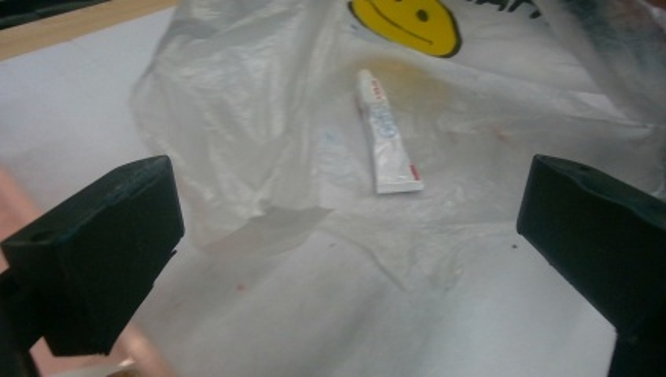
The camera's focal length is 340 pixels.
Query: So how far away from us is the point at (504,336) in this picture? In metres, please.
Result: about 0.191 m
Query: the camera and the point at (522,172) more than 0.4 m apart? True or false?
Result: false
Query: Depth of the tube near (385,134) from the viewer? In metres, please.
Result: about 0.269 m
